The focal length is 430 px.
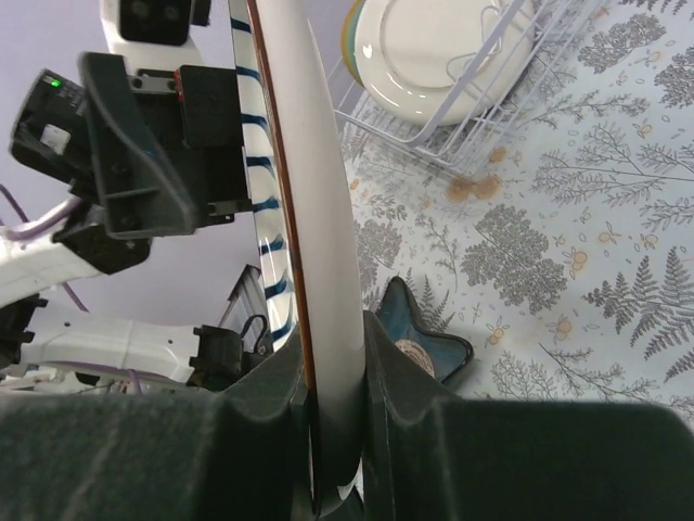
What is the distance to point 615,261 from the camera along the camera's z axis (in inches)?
13.05

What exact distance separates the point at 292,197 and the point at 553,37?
509mm

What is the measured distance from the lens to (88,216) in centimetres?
35.7

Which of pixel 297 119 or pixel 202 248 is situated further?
pixel 202 248

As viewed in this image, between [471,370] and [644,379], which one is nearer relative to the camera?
[644,379]

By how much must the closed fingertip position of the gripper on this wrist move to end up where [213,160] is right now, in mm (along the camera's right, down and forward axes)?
(-86, -87, 126)

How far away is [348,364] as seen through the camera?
0.086m

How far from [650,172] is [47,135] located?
0.448m

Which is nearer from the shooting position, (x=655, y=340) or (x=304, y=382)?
(x=304, y=382)

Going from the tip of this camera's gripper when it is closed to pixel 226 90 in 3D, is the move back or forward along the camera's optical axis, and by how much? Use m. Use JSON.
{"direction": "forward", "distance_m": 0.123}

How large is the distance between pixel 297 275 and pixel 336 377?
0.022 m

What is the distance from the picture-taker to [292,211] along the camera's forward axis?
0.080 m

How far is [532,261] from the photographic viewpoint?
38.9 cm

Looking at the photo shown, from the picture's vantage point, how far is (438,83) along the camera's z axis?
0.452 m

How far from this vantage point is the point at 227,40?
716 mm

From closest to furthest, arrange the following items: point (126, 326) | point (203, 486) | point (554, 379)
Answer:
point (203, 486) → point (554, 379) → point (126, 326)

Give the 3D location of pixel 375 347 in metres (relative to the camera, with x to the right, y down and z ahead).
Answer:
(0.007, 0.020, 0.105)

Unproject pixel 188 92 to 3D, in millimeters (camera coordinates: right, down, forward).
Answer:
(-97, -105, 258)

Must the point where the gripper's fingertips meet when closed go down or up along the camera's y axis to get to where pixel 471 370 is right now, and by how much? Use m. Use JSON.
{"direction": "down", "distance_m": 0.080}

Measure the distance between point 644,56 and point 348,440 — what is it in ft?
1.452

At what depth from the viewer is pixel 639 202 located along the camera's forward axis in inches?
13.07

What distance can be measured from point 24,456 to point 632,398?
34.9cm

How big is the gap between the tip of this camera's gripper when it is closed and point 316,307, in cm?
6.8

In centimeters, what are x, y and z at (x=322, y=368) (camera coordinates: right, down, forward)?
(-0.5, 2.1, 8.5)

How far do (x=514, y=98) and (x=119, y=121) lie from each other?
0.418 meters

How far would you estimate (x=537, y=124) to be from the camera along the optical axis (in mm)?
440

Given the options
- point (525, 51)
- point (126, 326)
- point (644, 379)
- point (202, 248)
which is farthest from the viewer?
point (202, 248)
